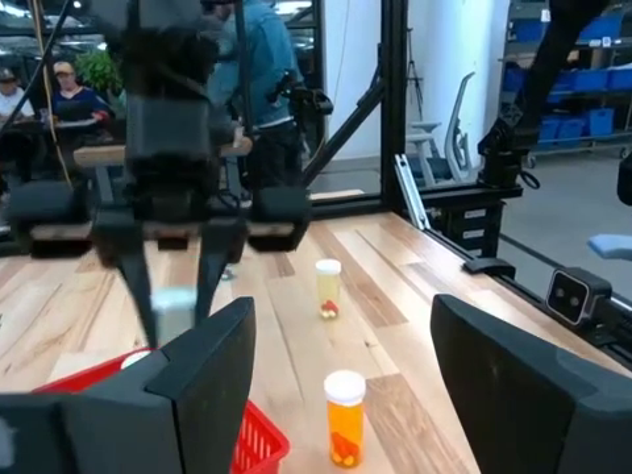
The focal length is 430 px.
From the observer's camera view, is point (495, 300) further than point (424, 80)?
No

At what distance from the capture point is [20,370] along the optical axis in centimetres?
40.0

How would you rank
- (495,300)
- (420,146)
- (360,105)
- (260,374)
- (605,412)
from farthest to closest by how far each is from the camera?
(420,146), (360,105), (495,300), (260,374), (605,412)

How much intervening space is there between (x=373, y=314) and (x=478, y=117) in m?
3.49

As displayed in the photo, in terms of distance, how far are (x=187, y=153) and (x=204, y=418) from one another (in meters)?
0.20

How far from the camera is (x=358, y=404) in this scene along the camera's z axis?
270 mm

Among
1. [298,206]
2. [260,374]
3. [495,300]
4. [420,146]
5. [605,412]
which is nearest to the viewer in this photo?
[605,412]

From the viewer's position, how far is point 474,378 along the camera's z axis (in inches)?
3.25

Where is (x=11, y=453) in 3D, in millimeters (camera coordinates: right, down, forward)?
(-26, 18, 35)

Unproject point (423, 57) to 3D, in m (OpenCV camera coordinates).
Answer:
(0.900, -1.512, 3.603)

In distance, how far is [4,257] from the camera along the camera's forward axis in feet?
2.28

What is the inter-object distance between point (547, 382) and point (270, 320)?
0.43m

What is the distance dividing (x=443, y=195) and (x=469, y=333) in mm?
842

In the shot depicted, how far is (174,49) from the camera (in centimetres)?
24.4

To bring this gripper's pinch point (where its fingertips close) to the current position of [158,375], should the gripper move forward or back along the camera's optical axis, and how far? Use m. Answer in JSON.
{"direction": "back", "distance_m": 0.044}

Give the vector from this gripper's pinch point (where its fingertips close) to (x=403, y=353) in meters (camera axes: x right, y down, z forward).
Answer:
(0.076, 0.091, 0.299)

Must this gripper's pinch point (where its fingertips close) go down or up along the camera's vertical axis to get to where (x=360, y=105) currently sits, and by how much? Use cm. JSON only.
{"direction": "up", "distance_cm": 25.8}

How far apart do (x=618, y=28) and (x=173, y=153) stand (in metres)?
5.49

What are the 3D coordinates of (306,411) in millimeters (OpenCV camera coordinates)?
(-8, 139, 337)

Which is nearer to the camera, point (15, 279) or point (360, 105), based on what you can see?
point (15, 279)

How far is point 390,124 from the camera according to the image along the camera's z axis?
80.4cm

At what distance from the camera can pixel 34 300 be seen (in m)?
0.54

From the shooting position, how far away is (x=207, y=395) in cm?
7.2

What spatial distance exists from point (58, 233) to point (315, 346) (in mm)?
253

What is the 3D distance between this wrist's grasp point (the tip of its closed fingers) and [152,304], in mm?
172

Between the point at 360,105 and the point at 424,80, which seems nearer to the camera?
the point at 360,105

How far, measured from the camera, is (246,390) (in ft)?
0.31
